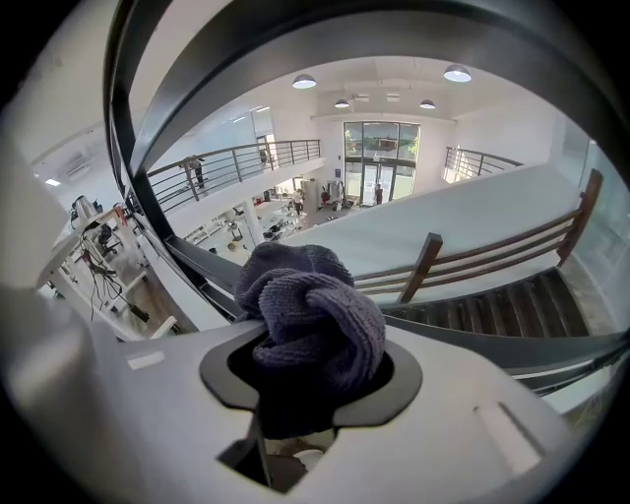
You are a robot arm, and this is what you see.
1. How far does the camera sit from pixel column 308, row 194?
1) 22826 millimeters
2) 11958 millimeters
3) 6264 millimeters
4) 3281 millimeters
3
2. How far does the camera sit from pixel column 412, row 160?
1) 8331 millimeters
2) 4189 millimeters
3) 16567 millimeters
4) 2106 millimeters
2
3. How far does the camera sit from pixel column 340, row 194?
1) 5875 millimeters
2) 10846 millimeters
1
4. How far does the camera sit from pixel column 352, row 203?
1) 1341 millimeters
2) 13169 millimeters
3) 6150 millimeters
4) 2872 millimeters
3
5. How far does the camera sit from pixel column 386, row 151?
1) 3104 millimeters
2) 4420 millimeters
2
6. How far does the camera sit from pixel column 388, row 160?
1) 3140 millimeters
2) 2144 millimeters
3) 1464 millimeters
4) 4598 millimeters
4
